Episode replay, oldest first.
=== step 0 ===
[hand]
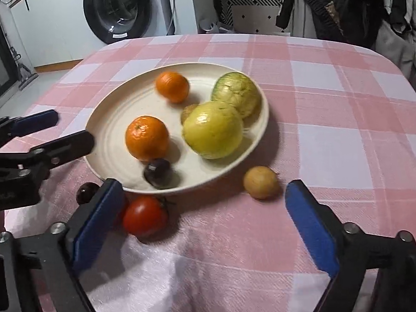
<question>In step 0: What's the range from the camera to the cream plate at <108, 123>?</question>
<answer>It's roughly 0.249 metres from the lens.</answer>
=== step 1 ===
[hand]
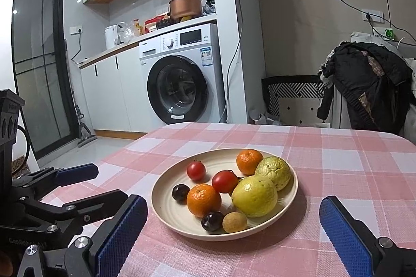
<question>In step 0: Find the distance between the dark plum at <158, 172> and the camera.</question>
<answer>Around 0.170 metres.</answer>
